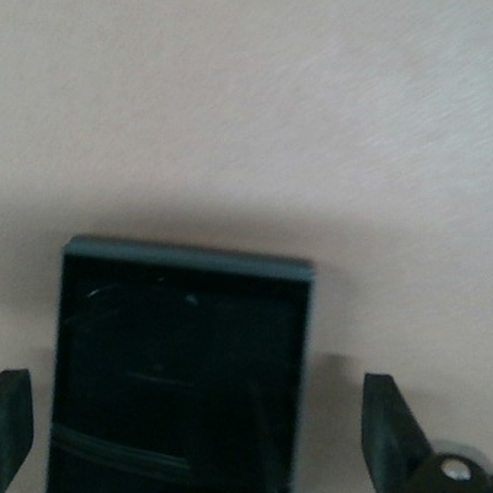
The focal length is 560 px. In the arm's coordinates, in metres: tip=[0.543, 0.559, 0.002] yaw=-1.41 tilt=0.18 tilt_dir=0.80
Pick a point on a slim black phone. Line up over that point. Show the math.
Slim black phone: pixel (182, 339)
Going straight down, the gripper lands at: (202, 386)
Gap right in the picture ~ -0.002 m
Gap up in the picture ~ 0.018 m
Picture right, in the arm's axes = (cos(yaw), sin(yaw)) = (cos(-1.41), sin(-1.41)) = (0.160, -0.987)
Picture up, in the arm's axes = (-sin(yaw), cos(yaw)) = (0.987, 0.160)
Move = gap right * picture right + gap up * picture up = -0.002 * (0.160, -0.987) + 0.018 * (0.987, 0.160) = (0.017, 0.005) m
Target = tip + move = (0.543, 0.559) + (0.017, 0.005) = (0.560, 0.564) m
Length of the move = sqrt(0.017**2 + 0.005**2) = 0.018 m
Lined up before the move (within 0.02 m)? 0.018 < 0.02, so yes
